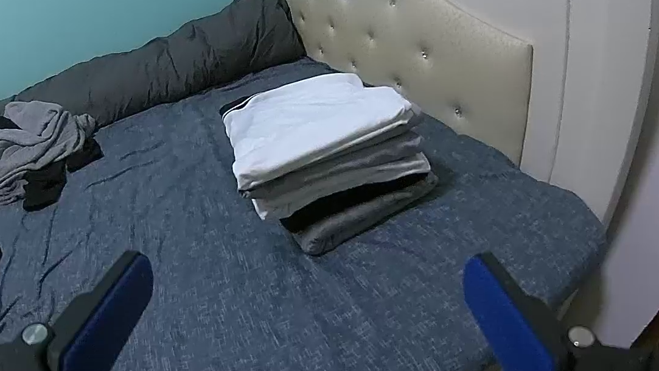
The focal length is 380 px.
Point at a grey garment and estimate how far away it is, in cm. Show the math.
Position in the image: (337, 218)
Endpoints: (295, 241), (415, 174)
Size in pixels = √((415 - 295)² + (241 - 174)²) = 137 px
Actual size ≈ 18.9 cm
Distance from the camera = focal length · actual size / size in pixels = 380 · 18.9 / 137 = 52.4 cm
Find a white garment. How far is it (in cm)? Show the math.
Position in the image: (296, 124)
Endpoints: (233, 149), (388, 87)
Size in pixels = √((388 - 233)² + (149 - 87)²) = 167 px
Actual size ≈ 22.9 cm
Distance from the camera = focal length · actual size / size in pixels = 380 · 22.9 / 167 = 52.1 cm
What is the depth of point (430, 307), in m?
0.38
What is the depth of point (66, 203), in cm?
73.0
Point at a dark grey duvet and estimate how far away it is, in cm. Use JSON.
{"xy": [263, 358], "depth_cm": 37.1}
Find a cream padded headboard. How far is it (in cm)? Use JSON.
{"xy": [381, 25], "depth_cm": 77.7}
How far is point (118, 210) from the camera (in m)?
0.69
